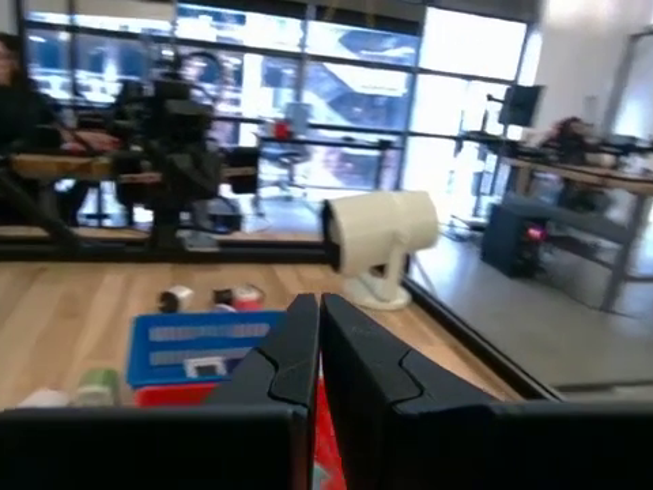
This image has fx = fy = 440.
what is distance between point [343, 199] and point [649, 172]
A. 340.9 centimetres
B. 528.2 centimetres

A

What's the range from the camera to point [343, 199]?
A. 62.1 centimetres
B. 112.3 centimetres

A

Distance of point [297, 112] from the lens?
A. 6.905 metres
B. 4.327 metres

B

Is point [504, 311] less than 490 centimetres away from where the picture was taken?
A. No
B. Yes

B

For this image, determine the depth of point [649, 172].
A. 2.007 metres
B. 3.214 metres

B

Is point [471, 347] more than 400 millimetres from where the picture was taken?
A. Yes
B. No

A

